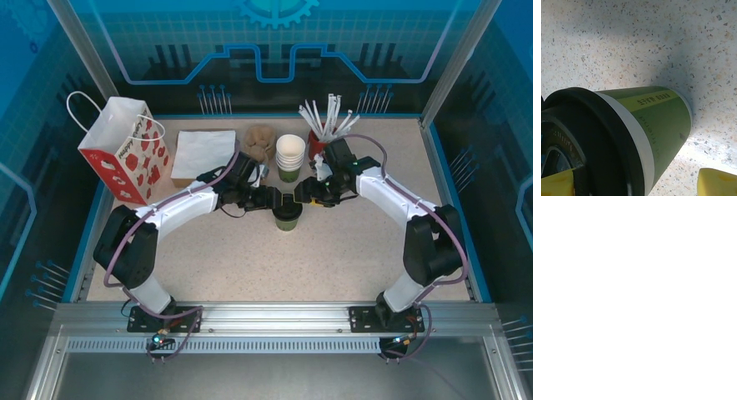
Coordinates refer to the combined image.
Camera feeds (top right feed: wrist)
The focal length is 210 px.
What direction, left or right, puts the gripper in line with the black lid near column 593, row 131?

left

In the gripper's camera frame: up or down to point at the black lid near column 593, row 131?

up

